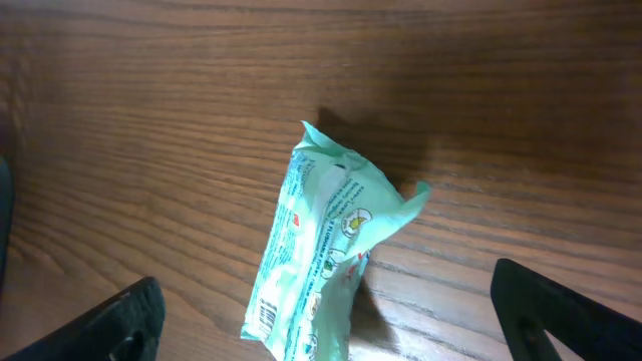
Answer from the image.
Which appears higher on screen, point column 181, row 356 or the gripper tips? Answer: In the photo, the gripper tips appear higher than point column 181, row 356.
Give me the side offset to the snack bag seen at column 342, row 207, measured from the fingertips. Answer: Probably 10 mm to the right.
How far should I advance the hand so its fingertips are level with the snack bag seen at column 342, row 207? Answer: About 41 mm, forward only.
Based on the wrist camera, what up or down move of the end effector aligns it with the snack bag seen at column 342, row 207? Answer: 7 mm up.
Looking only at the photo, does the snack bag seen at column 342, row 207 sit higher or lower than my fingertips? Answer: In the photo, the snack bag seen at column 342, row 207 appears higher than the fingertips.
